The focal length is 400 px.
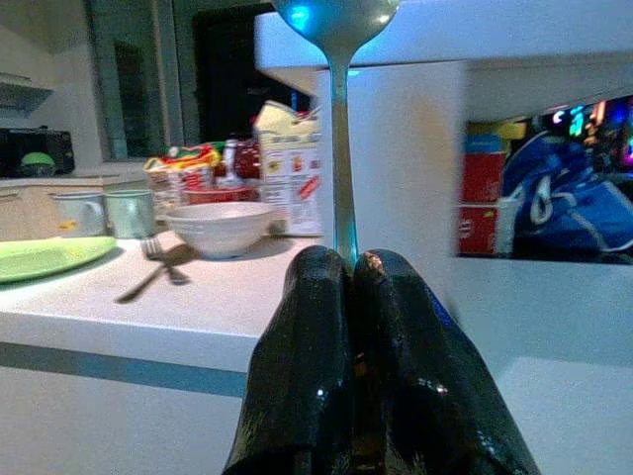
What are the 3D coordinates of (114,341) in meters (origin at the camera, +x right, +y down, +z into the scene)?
(-0.194, 0.104, 0.380)

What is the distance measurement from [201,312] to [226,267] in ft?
0.437

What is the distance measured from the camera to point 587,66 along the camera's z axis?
26.7 cm

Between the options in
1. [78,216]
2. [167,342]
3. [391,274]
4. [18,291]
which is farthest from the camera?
[78,216]

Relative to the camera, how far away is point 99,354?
1.307 feet

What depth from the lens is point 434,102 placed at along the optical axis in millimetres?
255

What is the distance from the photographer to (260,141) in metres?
0.666

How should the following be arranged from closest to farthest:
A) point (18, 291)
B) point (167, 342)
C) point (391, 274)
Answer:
point (391, 274), point (167, 342), point (18, 291)

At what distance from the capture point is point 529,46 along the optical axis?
241 millimetres

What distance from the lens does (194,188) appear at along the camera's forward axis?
795mm

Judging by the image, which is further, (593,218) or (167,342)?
(593,218)

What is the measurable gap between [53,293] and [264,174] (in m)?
0.347

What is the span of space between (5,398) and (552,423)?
0.560 metres

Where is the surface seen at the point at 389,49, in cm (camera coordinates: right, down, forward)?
(4.6, -11.7, 25.5)

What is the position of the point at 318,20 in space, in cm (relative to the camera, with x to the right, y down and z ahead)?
(0.1, -6.7, 12.5)

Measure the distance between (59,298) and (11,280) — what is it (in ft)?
0.314

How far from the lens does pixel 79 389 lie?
0.420 meters

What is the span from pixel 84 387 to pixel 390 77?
42.3cm

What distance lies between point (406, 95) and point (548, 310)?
406 mm

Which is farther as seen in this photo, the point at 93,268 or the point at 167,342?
the point at 93,268

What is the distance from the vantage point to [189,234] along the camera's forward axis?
532 mm

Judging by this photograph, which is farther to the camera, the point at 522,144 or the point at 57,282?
the point at 522,144

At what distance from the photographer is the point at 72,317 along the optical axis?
1.261ft
